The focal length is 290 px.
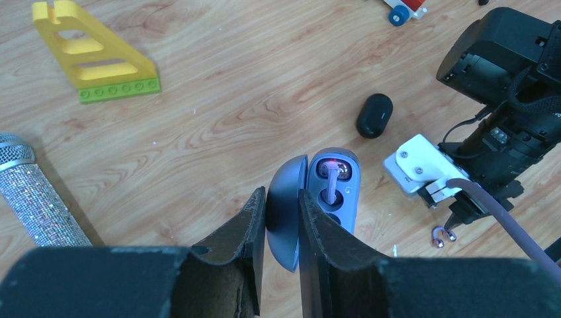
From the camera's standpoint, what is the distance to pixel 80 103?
0.357 m

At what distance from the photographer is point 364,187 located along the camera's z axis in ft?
1.267

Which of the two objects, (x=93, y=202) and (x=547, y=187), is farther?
(x=547, y=187)

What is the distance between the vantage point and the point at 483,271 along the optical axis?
0.033m

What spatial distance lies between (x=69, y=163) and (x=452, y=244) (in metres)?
0.504

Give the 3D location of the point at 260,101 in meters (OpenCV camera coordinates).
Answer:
(-0.033, -0.081, 0.389)

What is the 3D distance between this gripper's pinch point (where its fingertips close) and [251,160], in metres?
0.228

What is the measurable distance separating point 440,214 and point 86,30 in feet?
1.511

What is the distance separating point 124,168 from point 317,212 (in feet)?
1.053

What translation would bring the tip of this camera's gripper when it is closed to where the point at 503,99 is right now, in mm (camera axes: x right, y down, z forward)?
(184, -69, 88)

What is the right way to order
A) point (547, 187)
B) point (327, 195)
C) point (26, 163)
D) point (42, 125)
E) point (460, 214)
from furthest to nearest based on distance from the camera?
1. point (547, 187)
2. point (42, 125)
3. point (26, 163)
4. point (460, 214)
5. point (327, 195)

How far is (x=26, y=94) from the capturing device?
0.351m

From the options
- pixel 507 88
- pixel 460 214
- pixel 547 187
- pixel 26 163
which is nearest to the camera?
pixel 507 88

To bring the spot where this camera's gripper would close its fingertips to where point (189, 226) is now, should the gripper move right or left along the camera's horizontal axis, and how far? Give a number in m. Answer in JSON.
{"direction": "left", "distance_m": 0.116}

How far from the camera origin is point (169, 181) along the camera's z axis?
0.355m

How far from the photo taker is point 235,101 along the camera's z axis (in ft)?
1.260

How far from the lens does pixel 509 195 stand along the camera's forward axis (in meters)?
0.278

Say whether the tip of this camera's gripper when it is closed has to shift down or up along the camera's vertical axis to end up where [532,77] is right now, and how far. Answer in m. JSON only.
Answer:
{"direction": "up", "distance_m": 0.080}

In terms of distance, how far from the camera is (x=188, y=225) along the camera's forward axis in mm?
349

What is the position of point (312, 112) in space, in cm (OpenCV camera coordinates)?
(3.7, -6.7, 39.6)

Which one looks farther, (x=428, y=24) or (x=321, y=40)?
(x=428, y=24)

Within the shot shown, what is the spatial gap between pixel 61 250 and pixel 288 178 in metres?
0.106

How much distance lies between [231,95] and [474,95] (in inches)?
10.88

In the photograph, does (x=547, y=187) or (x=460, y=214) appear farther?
(x=547, y=187)

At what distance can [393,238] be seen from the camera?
378 millimetres

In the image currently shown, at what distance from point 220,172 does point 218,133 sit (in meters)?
0.052

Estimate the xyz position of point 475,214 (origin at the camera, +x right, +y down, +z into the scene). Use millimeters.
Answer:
(174, 48, 259)
